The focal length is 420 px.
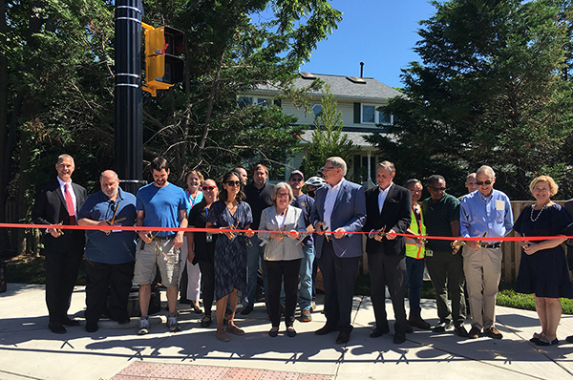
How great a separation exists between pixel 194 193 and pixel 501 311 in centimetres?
487

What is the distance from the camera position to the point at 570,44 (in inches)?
790

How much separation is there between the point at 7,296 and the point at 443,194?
729 cm

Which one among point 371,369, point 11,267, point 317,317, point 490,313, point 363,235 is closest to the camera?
point 371,369

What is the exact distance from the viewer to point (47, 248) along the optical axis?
17.5 ft

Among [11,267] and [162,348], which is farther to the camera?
[11,267]

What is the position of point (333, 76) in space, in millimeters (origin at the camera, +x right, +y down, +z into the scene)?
(3099, -7418, 27734)

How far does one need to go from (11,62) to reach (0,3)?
4.37 m

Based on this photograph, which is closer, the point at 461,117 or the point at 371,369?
the point at 371,369

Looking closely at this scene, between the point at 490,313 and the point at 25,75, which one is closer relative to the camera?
the point at 490,313

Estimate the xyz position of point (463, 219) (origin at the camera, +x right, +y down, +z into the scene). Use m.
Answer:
(2.14, 0.35, 5.11)

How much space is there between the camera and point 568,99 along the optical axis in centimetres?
1112

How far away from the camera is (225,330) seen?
523 centimetres

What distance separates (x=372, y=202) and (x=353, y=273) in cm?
88

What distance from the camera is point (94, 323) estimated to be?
5.30 m

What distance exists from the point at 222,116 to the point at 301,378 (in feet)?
25.3

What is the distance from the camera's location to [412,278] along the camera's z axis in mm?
5586

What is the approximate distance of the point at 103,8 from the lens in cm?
888

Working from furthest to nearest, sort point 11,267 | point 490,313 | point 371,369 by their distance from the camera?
1. point 11,267
2. point 490,313
3. point 371,369

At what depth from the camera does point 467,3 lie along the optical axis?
483 inches

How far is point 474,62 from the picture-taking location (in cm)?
1261

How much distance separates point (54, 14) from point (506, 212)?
8.77 metres

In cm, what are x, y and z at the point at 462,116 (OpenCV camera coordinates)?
(489, -203, 1175)
